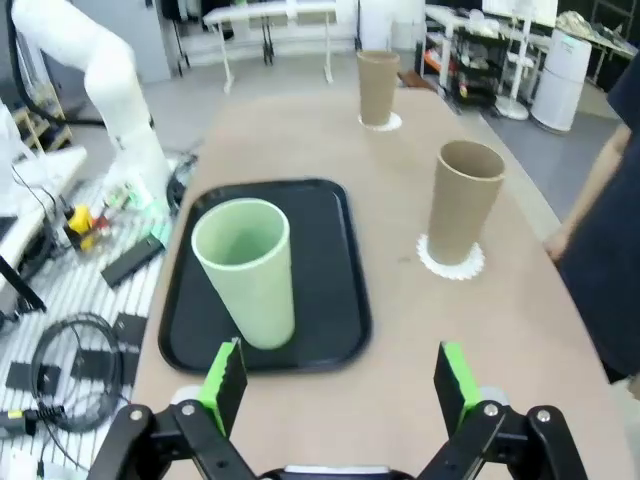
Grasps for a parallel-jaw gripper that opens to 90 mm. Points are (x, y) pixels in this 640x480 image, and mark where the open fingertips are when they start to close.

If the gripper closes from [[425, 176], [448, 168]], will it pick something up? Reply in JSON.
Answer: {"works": false, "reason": "finger_hits_object"}

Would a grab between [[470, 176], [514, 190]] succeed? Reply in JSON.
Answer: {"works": true}

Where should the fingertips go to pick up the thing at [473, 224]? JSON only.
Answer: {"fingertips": [[426, 177], [496, 205]]}

